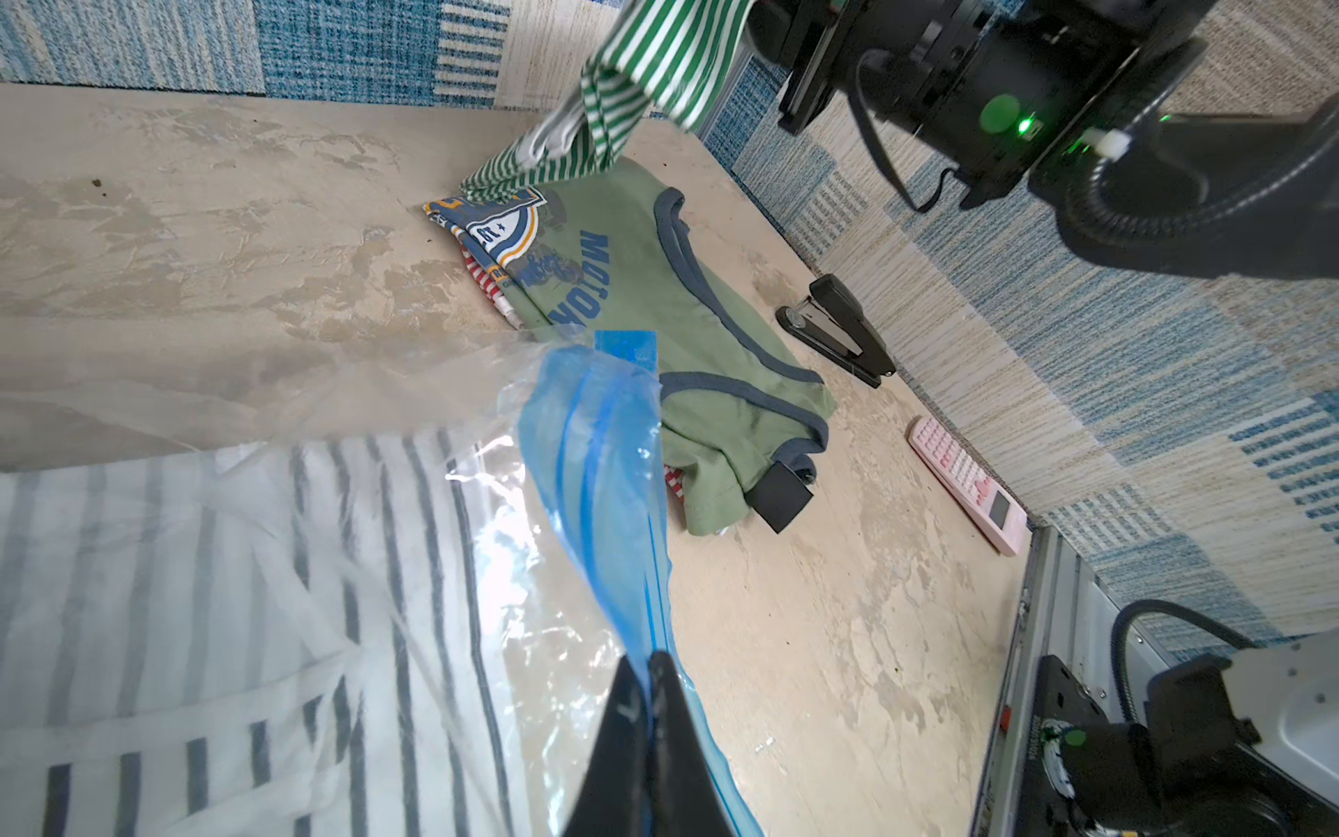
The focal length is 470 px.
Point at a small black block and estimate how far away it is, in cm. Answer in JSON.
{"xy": [778, 496], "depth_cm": 33.8}
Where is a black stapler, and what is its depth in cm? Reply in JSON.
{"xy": [837, 330], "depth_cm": 52.4}
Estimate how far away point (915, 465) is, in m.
0.514
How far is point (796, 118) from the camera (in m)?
0.271
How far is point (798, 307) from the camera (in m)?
0.536
